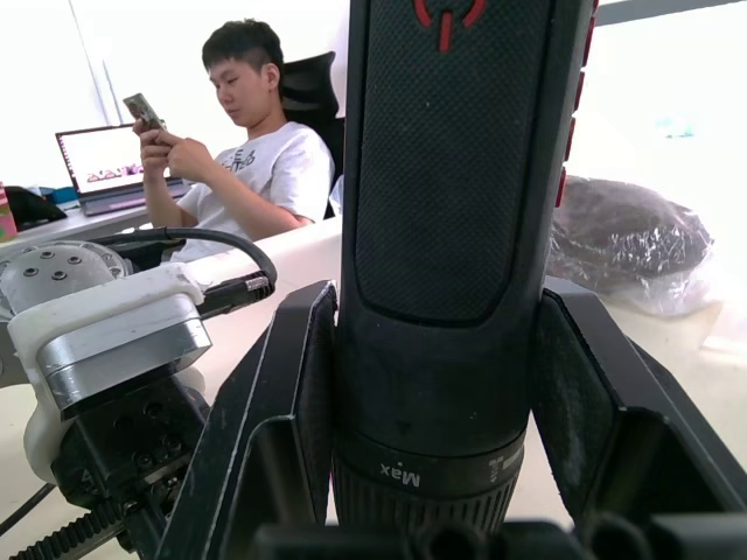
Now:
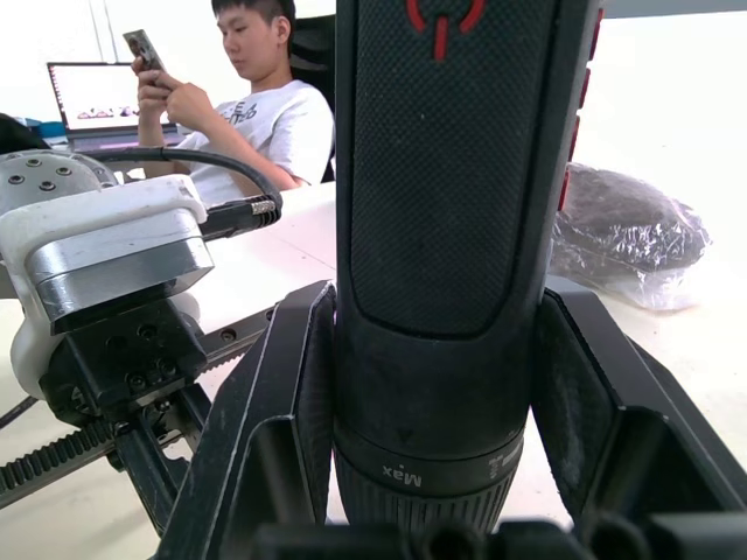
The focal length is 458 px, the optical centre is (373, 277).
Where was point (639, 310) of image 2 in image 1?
[647, 317]
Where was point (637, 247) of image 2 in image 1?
[638, 255]
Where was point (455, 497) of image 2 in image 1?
on the gripper
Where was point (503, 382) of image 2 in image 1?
on the gripper
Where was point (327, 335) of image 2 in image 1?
on the gripper
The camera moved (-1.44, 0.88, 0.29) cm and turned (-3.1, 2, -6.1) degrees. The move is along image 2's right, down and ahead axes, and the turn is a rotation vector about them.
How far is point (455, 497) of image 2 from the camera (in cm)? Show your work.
In image 1: it moves with the camera, so can't triangulate
Depth by eye ≈ 8.2 cm
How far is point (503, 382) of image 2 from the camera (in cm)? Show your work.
In image 1: it moves with the camera, so can't triangulate
Depth by eye ≈ 7.5 cm
